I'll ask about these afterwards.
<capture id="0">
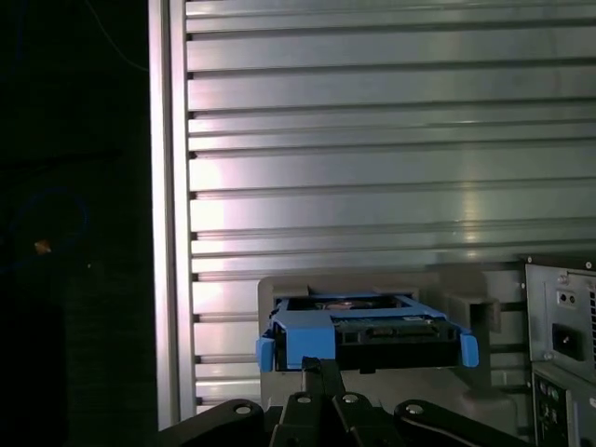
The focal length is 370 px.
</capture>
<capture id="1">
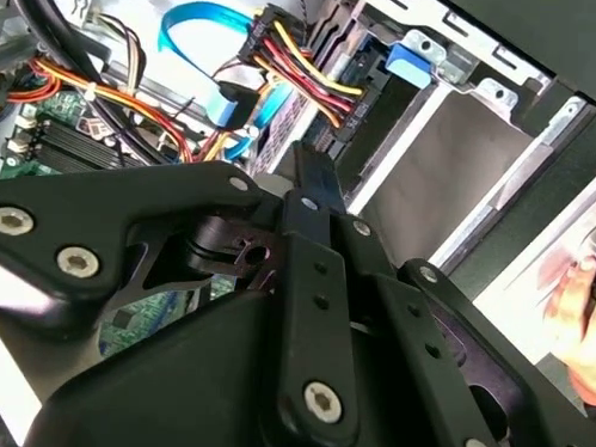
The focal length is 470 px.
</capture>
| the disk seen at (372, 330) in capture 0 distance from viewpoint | 20.2 centimeters |
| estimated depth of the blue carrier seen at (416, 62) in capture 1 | 17.4 centimeters |
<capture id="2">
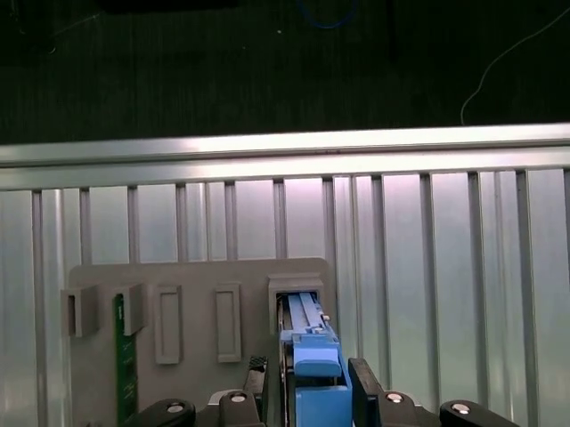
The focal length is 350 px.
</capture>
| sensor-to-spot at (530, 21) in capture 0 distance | 36.1 centimeters |
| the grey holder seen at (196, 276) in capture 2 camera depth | 27.4 centimeters |
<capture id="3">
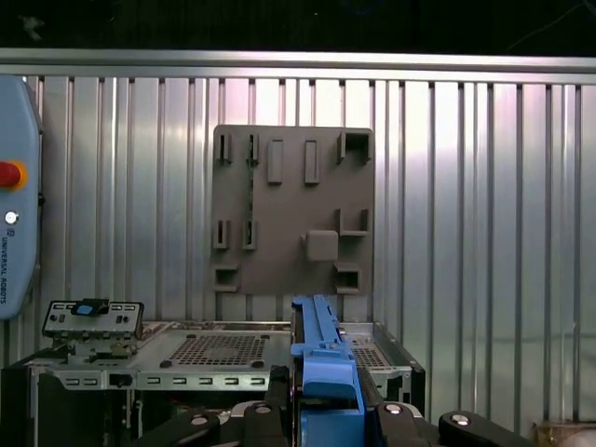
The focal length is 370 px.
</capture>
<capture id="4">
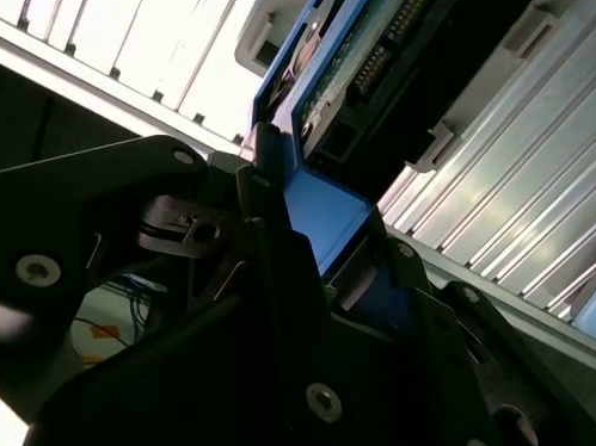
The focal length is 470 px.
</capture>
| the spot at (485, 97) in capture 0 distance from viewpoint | 36.0 centimeters |
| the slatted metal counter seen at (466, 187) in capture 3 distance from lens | 48.7 centimeters |
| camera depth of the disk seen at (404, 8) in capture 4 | 12.0 centimeters |
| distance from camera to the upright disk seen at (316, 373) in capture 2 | 12.6 centimeters |
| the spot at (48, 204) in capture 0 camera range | 116.0 centimeters |
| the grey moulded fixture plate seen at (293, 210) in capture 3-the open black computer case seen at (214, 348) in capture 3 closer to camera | the open black computer case |
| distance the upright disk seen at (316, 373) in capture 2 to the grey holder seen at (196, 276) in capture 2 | 16.9 centimeters |
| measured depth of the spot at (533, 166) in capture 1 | 18.9 centimeters |
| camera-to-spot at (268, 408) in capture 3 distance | 11.1 centimeters |
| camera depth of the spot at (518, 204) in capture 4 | 47.5 centimeters |
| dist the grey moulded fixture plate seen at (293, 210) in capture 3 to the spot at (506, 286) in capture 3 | 30.3 centimeters |
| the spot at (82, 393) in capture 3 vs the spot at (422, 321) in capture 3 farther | the spot at (422, 321) in capture 3 |
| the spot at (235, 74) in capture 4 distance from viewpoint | 39.6 centimeters |
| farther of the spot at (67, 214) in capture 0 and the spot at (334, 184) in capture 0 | the spot at (67, 214) in capture 0 |
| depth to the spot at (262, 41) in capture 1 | 17.9 centimeters |
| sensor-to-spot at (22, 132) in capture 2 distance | 109.2 centimeters |
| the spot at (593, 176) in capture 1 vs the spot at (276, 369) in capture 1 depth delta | 11.7 centimeters |
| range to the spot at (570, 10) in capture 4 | 38.1 centimeters |
